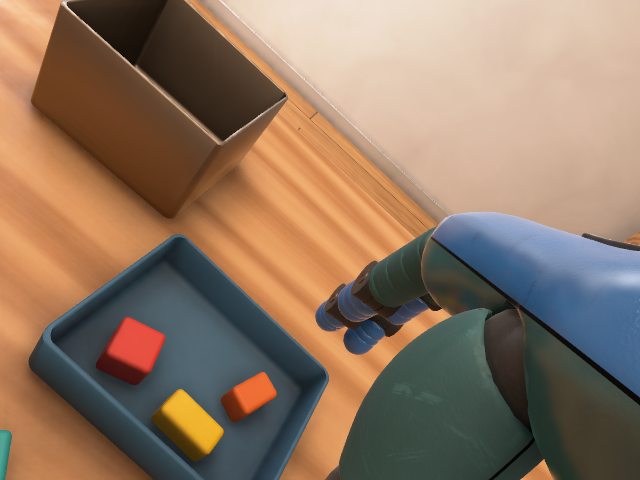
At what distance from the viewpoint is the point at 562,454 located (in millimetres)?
65

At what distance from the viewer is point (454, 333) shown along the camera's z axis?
85 millimetres

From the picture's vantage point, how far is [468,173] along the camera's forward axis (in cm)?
228.6

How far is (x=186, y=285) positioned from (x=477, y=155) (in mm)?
2125

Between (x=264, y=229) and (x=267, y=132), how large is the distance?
14.0 centimetres

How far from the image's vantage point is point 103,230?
12.33 inches

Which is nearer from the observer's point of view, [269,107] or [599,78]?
[269,107]

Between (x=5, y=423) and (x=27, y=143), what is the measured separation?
18.4 cm

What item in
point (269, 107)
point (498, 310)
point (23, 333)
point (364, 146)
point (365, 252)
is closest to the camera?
point (498, 310)

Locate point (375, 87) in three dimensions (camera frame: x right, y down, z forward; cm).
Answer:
(26.2, -71.9, 221.6)

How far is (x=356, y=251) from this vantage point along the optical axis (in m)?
0.478

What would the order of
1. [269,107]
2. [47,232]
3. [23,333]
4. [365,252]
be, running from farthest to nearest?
1. [365,252]
2. [269,107]
3. [47,232]
4. [23,333]

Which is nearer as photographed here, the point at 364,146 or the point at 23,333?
the point at 23,333

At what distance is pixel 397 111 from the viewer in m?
2.242

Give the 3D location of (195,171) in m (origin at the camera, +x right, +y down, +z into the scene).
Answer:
(-0.084, -0.046, 0.317)

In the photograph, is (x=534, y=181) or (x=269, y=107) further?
(x=534, y=181)

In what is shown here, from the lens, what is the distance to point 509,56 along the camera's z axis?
6.468 feet

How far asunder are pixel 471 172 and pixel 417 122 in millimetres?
359

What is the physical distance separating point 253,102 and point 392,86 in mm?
1920

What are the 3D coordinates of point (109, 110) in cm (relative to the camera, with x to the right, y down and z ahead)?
(-14.1, -8.6, 31.4)

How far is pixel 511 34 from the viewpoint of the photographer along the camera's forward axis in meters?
1.928

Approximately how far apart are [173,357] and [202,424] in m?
0.050

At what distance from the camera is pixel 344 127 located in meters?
2.358
